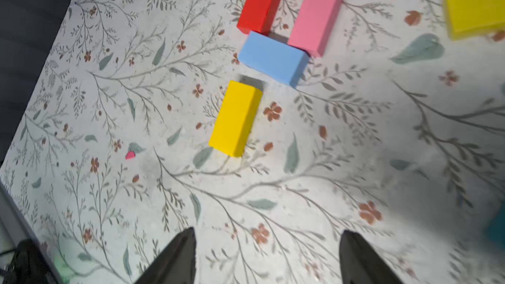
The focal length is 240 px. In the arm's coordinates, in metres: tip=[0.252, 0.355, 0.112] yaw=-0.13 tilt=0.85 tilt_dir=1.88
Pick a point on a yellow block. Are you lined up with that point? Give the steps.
Yellow block: at (235, 118)
Going straight down, the gripper lands at: (329, 216)
Gap right in the picture ≈ -0.075 m
Gap up in the picture ≈ 0.074 m
Picture right, in the arm's axes = (cos(yaw), sin(yaw)) = (cos(-0.13), sin(-0.13)) = (0.992, -0.130)
Picture up, in the arm's axes = (-sin(yaw), cos(yaw)) = (0.130, 0.992)
Move = gap right × picture right + gap up × picture up = -0.075 × (0.992, -0.130) + 0.074 × (0.130, 0.992) = (-0.065, 0.083) m
Target = tip + move = (0.252, 0.355) + (-0.065, 0.083) = (0.187, 0.438) m
Distance to move = √((-0.065)² + 0.083²) = 0.105 m
Lined up (within 0.02 m)? 0.105 ≥ 0.02, so no
